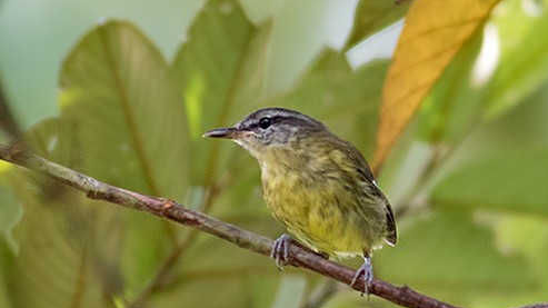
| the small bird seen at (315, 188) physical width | 4.3 cm. |
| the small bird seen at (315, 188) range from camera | 50.6 cm. |
